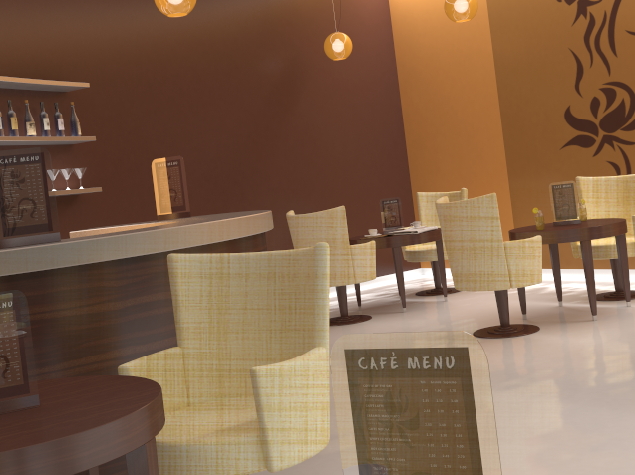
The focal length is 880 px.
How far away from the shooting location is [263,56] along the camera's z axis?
9186 mm

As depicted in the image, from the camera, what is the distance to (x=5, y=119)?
673cm

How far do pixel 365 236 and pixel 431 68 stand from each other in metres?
2.78

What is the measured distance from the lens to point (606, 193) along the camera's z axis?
7.65m

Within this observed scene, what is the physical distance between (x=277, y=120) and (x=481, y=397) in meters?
8.39

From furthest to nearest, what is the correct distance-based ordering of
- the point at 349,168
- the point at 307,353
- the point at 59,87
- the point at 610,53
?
1. the point at 349,168
2. the point at 610,53
3. the point at 59,87
4. the point at 307,353

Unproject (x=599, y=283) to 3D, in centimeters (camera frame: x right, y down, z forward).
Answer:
(262, 42, 823)

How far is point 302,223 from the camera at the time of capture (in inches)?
296

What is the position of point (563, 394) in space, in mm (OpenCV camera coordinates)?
(1253, 799, 4553)

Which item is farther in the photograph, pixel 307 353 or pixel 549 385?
pixel 549 385

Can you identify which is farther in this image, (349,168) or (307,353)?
(349,168)

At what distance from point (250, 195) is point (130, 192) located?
150cm

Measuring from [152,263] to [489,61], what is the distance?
244 inches

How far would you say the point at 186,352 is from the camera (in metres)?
3.30

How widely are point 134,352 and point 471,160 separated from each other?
21.1ft

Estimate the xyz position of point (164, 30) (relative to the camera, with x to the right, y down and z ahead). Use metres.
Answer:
(-1.45, -1.97, 8.30)

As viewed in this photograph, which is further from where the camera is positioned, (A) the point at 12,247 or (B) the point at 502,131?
(B) the point at 502,131

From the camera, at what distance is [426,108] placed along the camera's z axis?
33.0ft

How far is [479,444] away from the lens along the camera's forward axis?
1.05m

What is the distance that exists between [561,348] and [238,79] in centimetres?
467

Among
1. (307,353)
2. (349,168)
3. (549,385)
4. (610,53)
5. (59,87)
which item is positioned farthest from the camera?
(349,168)

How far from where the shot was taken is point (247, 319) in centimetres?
333

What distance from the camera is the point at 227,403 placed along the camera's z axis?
3228 millimetres
